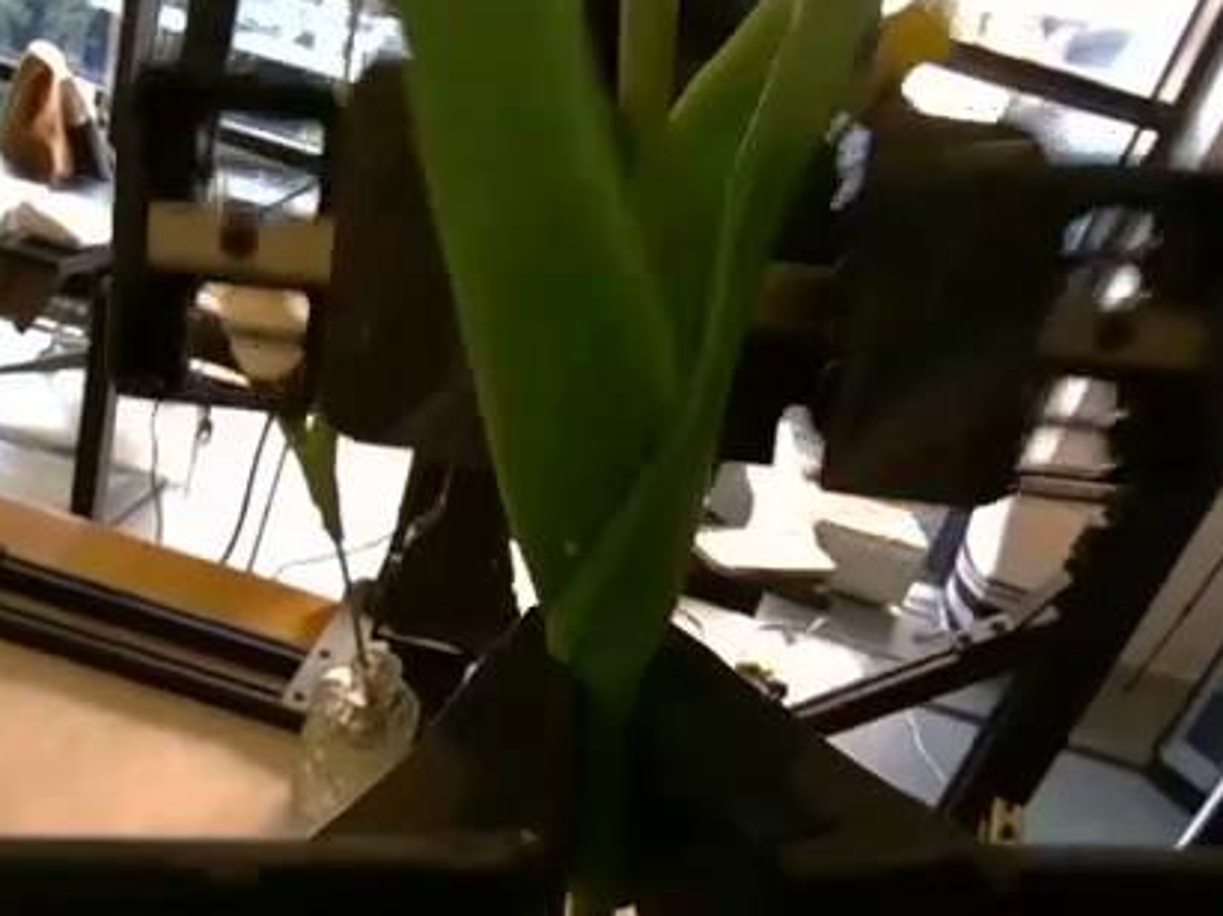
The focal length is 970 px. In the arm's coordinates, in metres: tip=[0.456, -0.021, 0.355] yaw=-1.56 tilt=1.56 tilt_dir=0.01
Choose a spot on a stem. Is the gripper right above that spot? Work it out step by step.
Stem: at (593, 388)
Going straight down, the gripper lands at: (595, 653)
Gap right in the image ≈ -0.011 m
Gap up in the image ≈ -0.011 m (as if seen from straight overhead; perspective puts the point's pixel above the landing spot)
Image right, in the arm's axes = (cos(yaw), sin(yaw)) = (cos(-1.56), sin(-1.56)) = (0.011, -1.000)
Image up, in the arm's axes = (-sin(yaw), cos(yaw)) = (1.000, 0.011)
Move = gap right · image right + gap up · image up = -0.011 · (0.011, -1.000) + (-0.011) · (1.000, 0.011) = (-0.011, 0.011) m
New position = tip + move = (0.456, -0.021) + (-0.011, 0.011) = (0.445, -0.010) m
Length of the move = √((-0.011)² + 0.011²) = 0.016 m
Lined up (within 0.02 m)? 0.016 < 0.02, so yes
